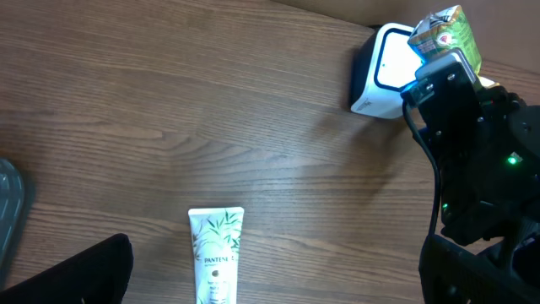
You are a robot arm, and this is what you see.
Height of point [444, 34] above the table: 194mm
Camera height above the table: 412mm
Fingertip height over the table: 314mm
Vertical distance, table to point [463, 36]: 196mm
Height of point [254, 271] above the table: 0mm
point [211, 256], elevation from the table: 22mm
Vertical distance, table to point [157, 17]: 0mm
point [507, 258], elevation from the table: 225mm
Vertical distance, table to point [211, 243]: 19mm
